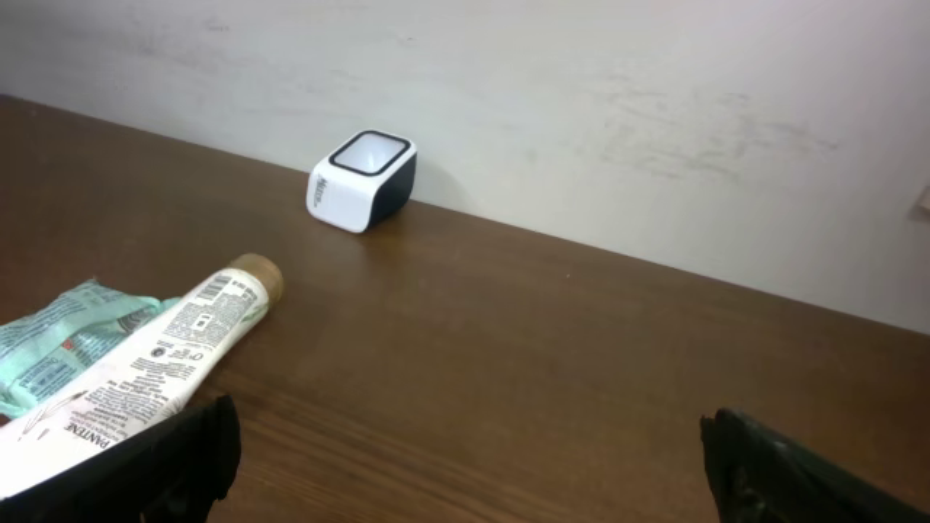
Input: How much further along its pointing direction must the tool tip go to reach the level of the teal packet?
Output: About 15.3 centimetres.
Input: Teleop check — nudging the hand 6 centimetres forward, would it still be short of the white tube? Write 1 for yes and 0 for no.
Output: 1
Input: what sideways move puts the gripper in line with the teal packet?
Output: 23.6 centimetres to the left.
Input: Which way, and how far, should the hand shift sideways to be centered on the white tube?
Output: 18.6 centimetres to the left.
